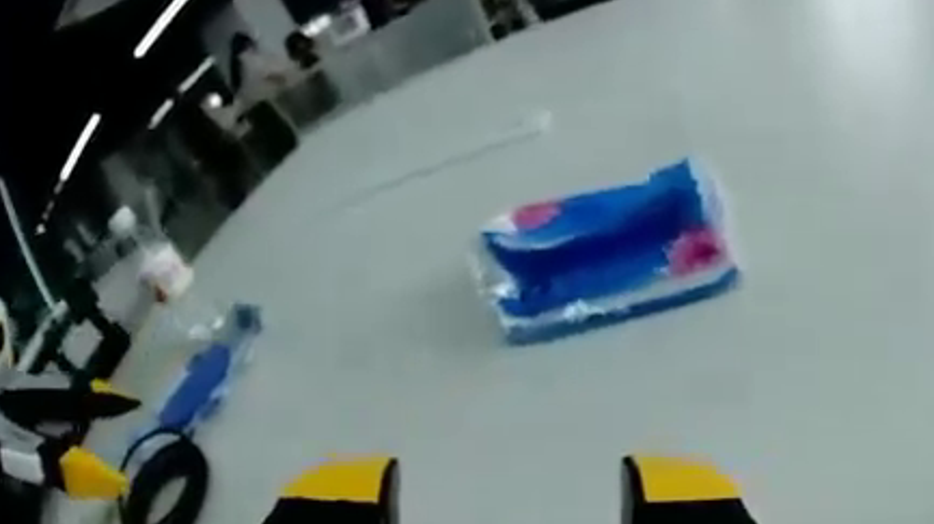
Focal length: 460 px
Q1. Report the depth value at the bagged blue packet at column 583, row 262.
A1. 24.8 cm.

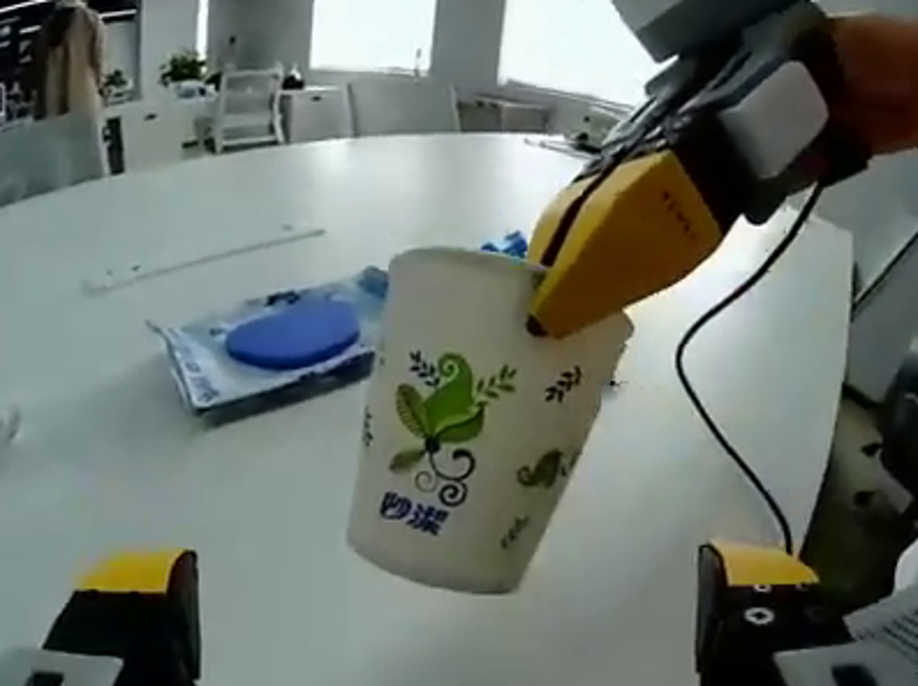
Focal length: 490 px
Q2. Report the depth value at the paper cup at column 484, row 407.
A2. 11.1 cm.

